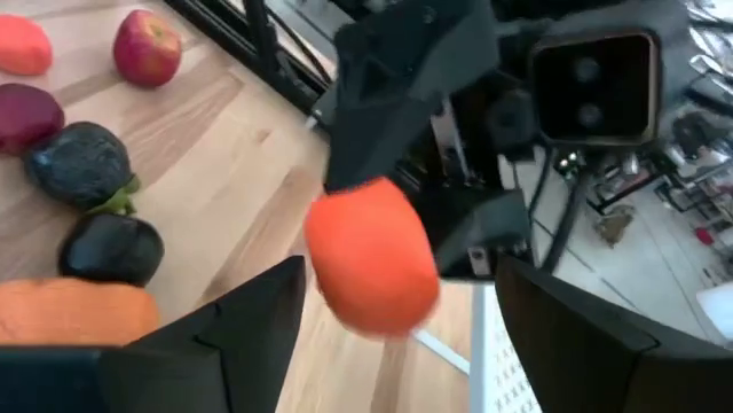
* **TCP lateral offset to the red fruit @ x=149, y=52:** 20.8 centimetres left
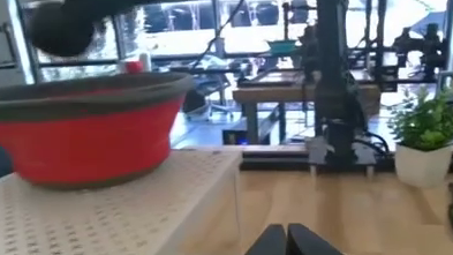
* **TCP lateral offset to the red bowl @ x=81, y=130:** 13.9 centimetres left
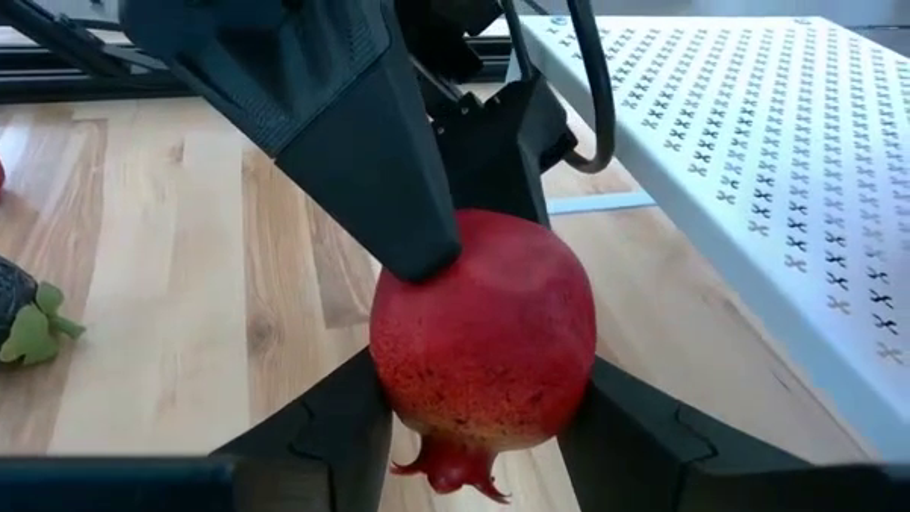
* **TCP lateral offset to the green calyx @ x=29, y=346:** 19.6 centimetres left
